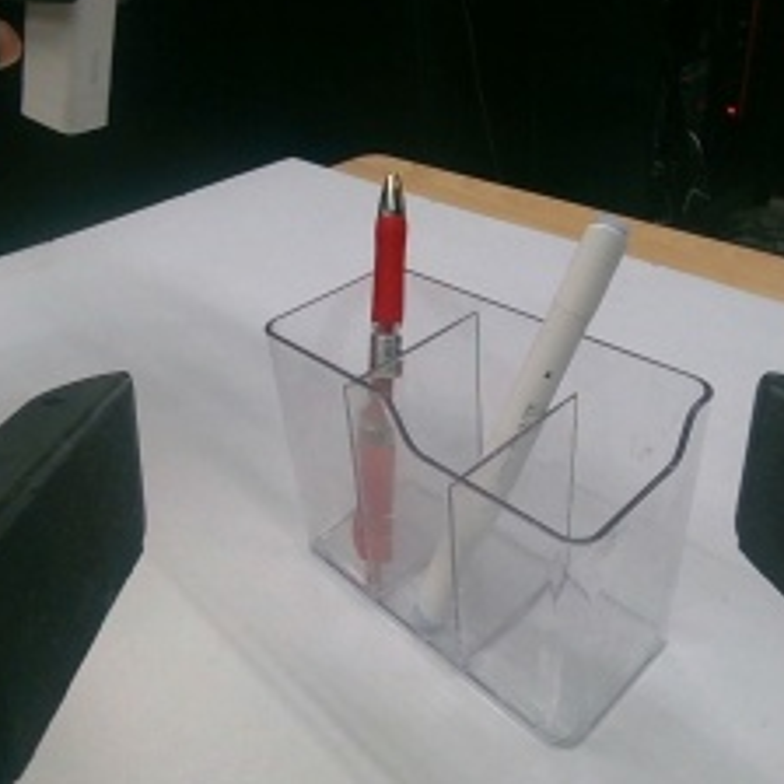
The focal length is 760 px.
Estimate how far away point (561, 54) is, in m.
1.611
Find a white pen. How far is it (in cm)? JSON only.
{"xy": [603, 236], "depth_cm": 21.2}
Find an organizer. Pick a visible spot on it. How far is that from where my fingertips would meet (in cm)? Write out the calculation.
Where the fingertips would meet: pixel (420, 408), depth ≈ 11.2 cm
Organizer: pixel (523, 572), depth ≈ 19.6 cm
Forward = object depth - fingertip depth = 19.6 - 11.2 = 8.4 cm
Right of the fingertips ≈ 3.3 cm
Down from the fingertips ≈ 4.7 cm
Straight-line distance = √(forward² + right² + down²) = √(8.4² + 3.3² + 4.7²) = 10.2 cm
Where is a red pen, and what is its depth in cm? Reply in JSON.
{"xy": [390, 281], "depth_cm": 27.0}
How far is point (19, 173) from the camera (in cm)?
102.7
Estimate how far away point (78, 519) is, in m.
0.078
